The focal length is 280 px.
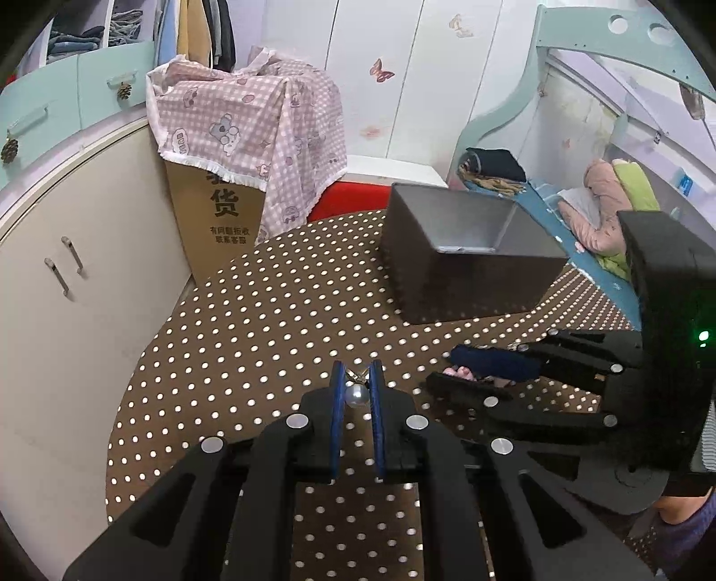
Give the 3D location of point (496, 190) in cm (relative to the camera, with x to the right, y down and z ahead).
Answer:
(69.7, -55.5, 119.9)

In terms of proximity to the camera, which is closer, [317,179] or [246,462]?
[246,462]

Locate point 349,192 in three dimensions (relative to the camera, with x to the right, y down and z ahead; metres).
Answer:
(-0.044, -0.483, 1.187)

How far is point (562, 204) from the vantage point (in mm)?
1162

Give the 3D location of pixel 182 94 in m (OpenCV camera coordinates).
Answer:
(-0.499, -0.581, 0.499)

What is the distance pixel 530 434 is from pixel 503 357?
2.37 inches

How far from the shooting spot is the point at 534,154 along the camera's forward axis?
1.298 m

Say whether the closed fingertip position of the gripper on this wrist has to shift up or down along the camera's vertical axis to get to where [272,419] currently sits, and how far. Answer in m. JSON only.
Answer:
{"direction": "down", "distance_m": 0.033}

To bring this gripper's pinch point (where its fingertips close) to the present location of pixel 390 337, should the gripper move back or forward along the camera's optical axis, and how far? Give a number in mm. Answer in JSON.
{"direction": "forward", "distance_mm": 61}

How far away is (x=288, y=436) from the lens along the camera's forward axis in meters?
0.072

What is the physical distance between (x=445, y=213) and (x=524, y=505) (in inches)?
9.48

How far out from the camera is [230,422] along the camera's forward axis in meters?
0.134

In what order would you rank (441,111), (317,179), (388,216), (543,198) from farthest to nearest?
(543,198), (441,111), (317,179), (388,216)

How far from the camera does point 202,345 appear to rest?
16.5cm

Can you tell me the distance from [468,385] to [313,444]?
0.095 meters

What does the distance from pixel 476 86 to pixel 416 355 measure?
1.575m

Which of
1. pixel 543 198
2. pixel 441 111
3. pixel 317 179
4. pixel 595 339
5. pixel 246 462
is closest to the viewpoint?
pixel 246 462

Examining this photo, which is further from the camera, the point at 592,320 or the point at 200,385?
the point at 592,320

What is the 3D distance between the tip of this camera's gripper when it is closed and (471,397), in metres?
0.062

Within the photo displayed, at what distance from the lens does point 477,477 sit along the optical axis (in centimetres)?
6.5

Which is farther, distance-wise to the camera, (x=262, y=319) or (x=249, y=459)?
(x=262, y=319)

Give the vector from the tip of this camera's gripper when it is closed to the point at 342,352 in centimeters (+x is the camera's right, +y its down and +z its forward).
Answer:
(-1.1, -0.1, 4.8)

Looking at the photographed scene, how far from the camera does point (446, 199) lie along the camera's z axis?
0.229 metres

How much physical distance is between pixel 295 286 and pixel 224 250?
2.845 ft

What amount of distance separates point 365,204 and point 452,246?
40.76 inches

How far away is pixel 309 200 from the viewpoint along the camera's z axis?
934 millimetres

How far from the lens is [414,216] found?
0.176 m
